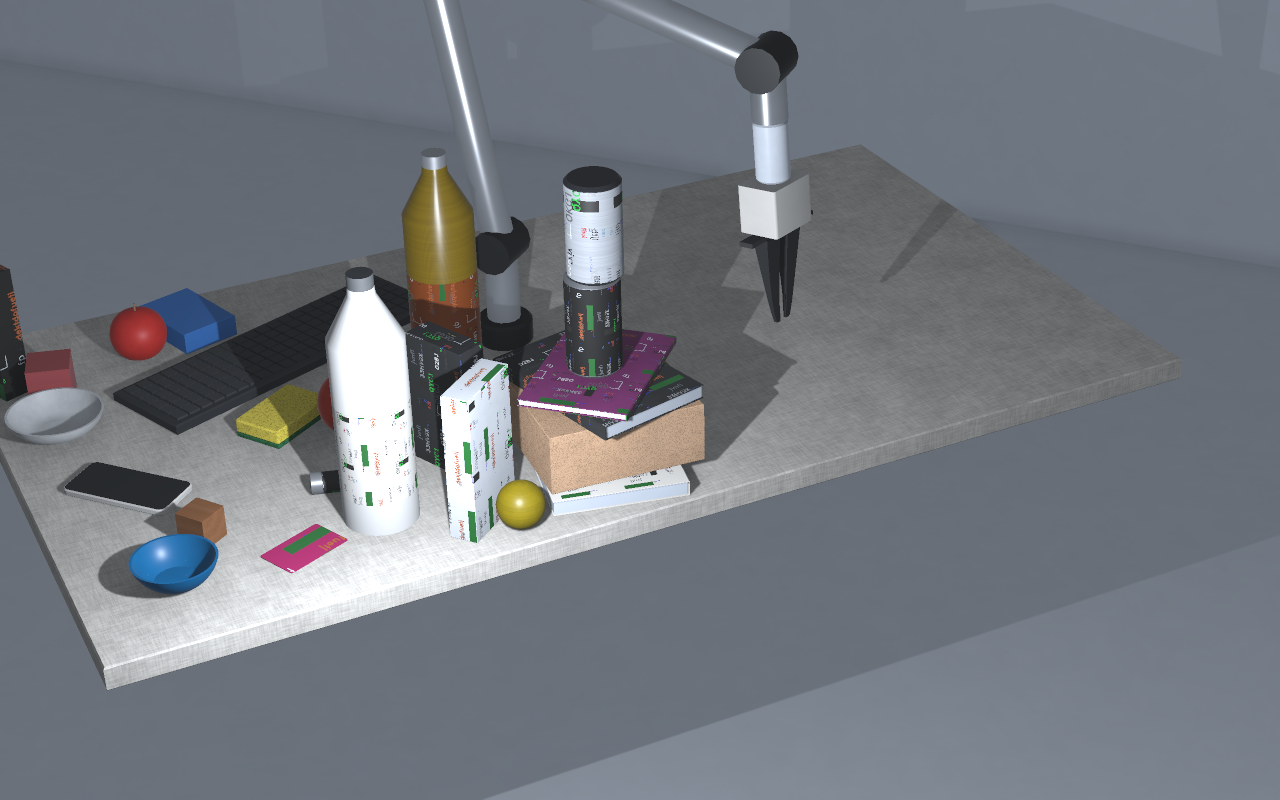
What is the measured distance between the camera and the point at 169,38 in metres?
6.133

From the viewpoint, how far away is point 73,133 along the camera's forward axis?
5.939 m

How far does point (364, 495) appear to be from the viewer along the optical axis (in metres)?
2.462

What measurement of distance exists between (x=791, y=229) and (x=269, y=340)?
0.717 metres

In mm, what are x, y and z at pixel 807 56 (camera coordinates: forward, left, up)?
(5345, -408, 837)

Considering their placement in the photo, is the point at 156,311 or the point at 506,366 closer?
the point at 506,366

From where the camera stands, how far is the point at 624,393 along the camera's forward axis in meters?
2.514

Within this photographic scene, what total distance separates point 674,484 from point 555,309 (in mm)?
498

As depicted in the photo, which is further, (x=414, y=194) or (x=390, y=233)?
(x=390, y=233)

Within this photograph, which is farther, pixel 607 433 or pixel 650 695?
pixel 650 695

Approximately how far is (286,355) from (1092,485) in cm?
200.8

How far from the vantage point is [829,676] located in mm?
3789

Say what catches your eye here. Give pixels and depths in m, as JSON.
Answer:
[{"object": "can", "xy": [593, 328], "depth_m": 2.508}, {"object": "phone", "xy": [128, 488], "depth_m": 2.571}]

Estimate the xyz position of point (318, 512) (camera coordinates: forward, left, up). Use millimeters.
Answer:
(2533, 371, -130)

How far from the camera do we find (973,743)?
3.624m

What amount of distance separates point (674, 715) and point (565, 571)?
476mm

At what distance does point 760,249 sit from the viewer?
263.2 cm

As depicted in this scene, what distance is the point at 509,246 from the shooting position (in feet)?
9.143
